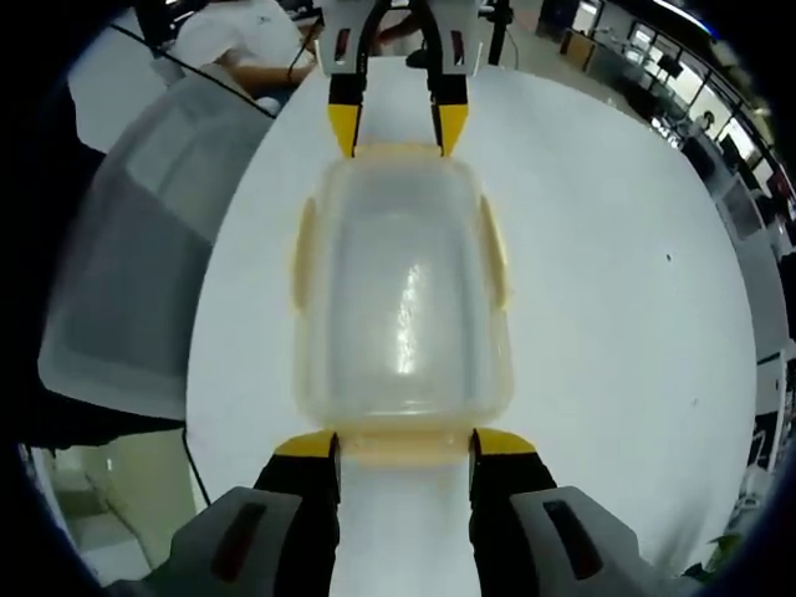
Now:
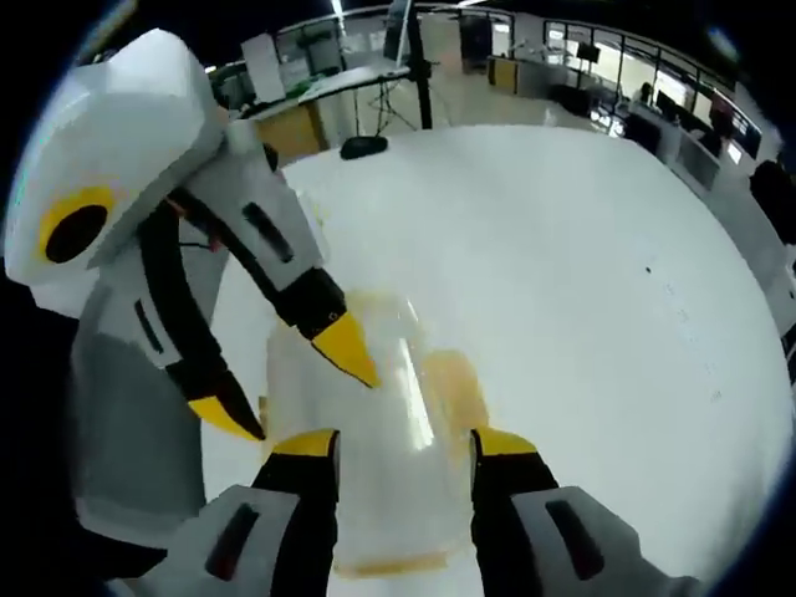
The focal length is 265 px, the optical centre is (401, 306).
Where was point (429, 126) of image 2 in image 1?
[496, 63]
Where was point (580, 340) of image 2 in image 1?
[599, 283]
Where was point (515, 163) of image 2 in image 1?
[574, 122]
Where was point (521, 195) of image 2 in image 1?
[574, 149]
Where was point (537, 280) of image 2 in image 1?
[574, 219]
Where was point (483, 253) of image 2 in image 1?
[531, 178]
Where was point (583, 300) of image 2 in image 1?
[609, 253]
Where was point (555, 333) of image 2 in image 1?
[580, 268]
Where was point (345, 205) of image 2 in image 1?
[405, 102]
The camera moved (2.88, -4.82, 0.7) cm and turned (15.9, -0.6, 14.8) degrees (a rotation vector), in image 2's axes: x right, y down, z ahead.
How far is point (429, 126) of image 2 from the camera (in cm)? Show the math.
Same point in image 1: (496, 63)
Lens distortion: too large to triangulate
Depth by eye ≈ 70.5 cm
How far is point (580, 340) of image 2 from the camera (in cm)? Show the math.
Same point in image 1: (599, 283)
Lens distortion: too large to triangulate
Depth by eye ≈ 21.3 cm
